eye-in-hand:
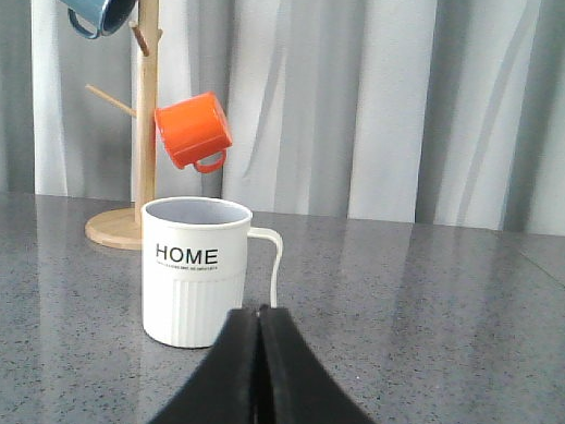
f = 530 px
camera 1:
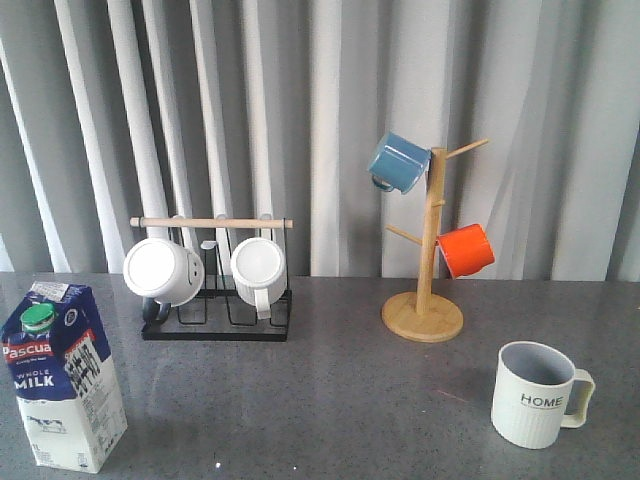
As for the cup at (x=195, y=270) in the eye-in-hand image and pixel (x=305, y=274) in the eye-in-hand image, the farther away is pixel (x=305, y=274) in the eye-in-hand image.
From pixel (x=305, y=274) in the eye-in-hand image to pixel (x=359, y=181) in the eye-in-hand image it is 9.8 inches.
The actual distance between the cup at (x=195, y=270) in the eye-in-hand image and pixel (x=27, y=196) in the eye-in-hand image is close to 19.0 inches.
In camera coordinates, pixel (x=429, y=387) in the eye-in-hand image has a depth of 14.9 inches.
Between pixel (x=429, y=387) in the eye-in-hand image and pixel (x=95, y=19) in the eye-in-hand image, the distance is 18.7 inches.
